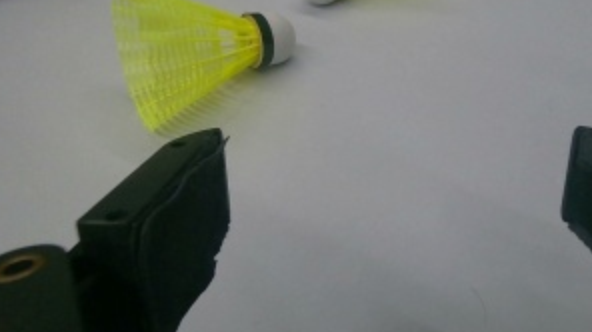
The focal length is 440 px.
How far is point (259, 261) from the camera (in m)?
0.15
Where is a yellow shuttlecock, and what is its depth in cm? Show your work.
Location: (191, 45)
Endpoints: (180, 113), (205, 4)
Size in the image = sqrt((205 - 180)^2 + (113 - 4)^2) = 112 px
Real size: about 5.0 cm
Depth = focal length * real size / size in the image = 440 * 5.0 / 112 = 19.6 cm
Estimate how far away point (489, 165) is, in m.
0.17
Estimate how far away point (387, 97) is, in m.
0.20
